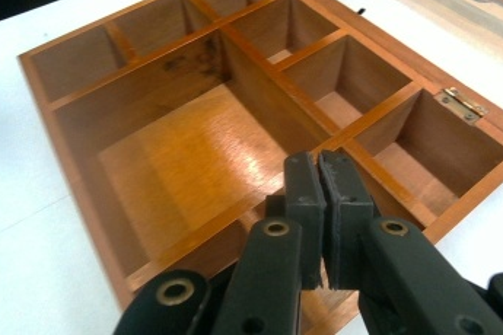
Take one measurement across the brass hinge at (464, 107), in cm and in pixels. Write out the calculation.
Physical size ≈ 2.4 cm
Endpoints: (441, 92), (479, 117)
Size in the image = √((479 − 441)² + (117 − 92)²) = 45 px
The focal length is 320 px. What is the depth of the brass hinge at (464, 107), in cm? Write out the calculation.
Depth = focal length × physical size ÷ size in the image = 320 × 2.4 ÷ 45 = 17.1 cm
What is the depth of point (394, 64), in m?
0.190
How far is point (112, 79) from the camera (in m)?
0.201
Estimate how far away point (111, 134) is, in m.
0.226
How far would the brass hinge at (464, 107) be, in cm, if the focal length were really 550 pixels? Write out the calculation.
Depth = focal length × physical size ÷ size in the image = 550 × 2.4 ÷ 45 = 29.3 cm
